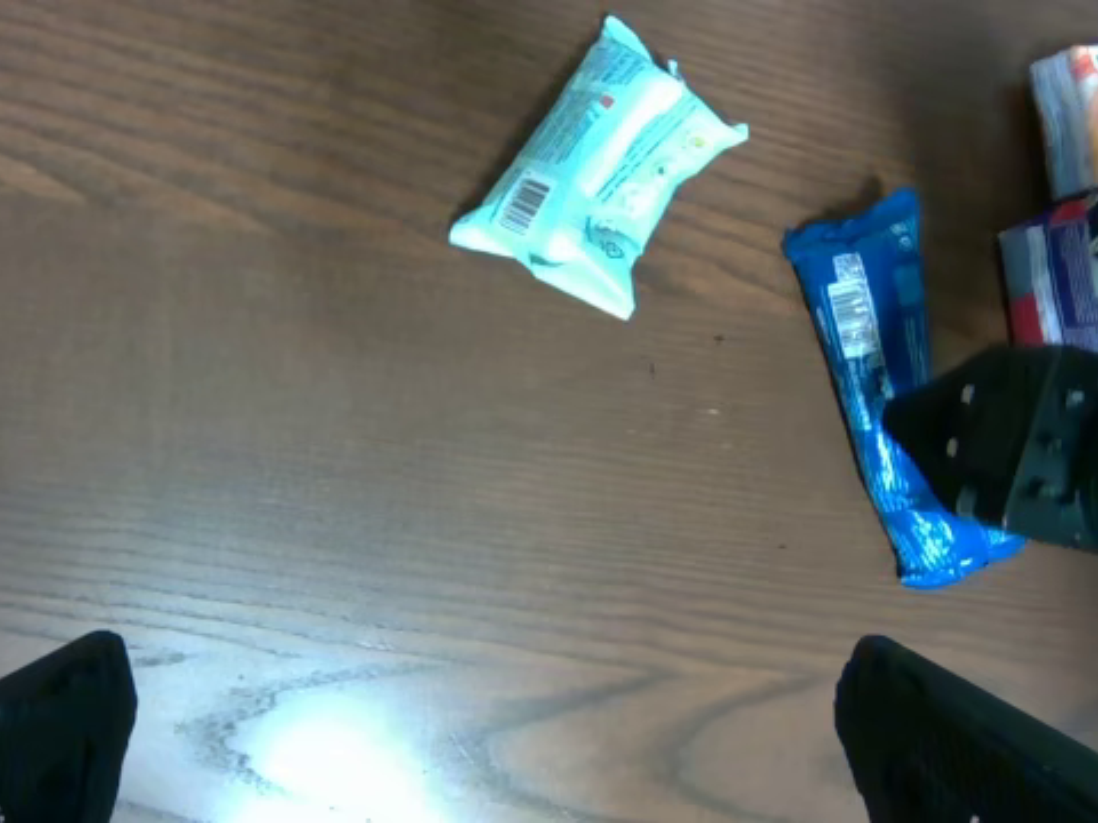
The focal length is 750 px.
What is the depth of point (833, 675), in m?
0.374
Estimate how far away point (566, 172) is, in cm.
31.3
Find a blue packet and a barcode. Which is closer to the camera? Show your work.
Blue packet: pixel (854, 254), depth ≈ 35.5 cm
Barcode: pixel (524, 204), depth ≈ 31.0 cm
Compare the depths: 31.0 < 35.5
Closer: barcode
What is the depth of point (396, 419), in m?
0.329
